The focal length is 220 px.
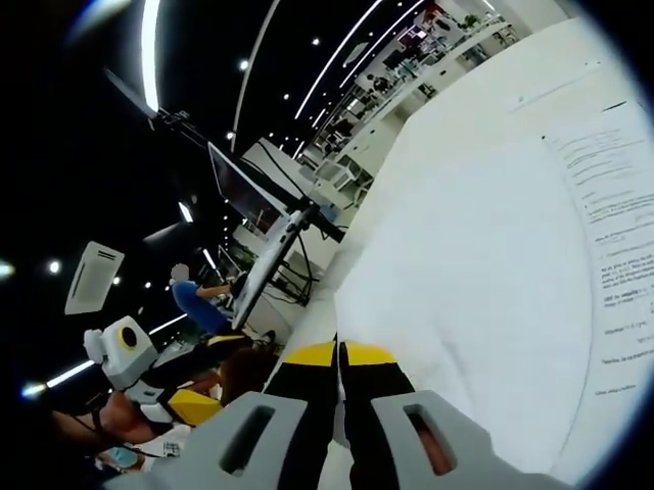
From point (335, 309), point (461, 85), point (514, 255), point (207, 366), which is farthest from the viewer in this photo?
point (461, 85)

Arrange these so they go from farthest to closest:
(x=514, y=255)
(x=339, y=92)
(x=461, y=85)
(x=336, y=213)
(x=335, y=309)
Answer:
(x=339, y=92)
(x=336, y=213)
(x=461, y=85)
(x=335, y=309)
(x=514, y=255)

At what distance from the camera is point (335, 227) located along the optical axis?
61.2 cm

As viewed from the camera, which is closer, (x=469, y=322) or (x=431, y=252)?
(x=469, y=322)

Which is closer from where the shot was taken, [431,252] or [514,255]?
[514,255]

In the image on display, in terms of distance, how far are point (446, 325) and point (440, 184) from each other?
0.746ft

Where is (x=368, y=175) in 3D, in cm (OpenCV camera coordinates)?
(49.8, -112.2, 306.7)

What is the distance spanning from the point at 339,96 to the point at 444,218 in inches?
233.84

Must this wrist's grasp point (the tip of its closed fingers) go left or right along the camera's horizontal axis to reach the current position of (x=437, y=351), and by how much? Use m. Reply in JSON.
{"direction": "right", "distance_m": 0.076}

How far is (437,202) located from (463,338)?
0.661ft

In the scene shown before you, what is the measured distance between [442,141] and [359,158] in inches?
98.43

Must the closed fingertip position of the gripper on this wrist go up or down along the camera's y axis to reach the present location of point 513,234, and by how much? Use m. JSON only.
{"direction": "up", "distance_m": 0.075}

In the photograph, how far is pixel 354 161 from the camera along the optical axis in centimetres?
295.3

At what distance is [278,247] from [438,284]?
296mm

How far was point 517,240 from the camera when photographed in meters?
0.13

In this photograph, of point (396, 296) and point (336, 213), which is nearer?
point (396, 296)

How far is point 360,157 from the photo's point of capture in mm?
2657

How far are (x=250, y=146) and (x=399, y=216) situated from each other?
5.25 m

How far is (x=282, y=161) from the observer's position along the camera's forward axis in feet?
14.17

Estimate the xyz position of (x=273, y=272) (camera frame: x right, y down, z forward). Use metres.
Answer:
(-0.117, 0.042, 0.400)

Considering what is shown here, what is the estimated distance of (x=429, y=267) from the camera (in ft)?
0.70

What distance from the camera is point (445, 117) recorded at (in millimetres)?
447

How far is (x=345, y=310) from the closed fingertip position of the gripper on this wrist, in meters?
0.18

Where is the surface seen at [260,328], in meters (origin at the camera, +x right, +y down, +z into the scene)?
(-0.598, 0.623, 1.578)

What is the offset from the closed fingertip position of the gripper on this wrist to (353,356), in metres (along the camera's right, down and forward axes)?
(0.004, -0.013, -0.035)

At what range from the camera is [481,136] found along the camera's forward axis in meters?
0.26

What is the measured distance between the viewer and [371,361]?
0.09 m
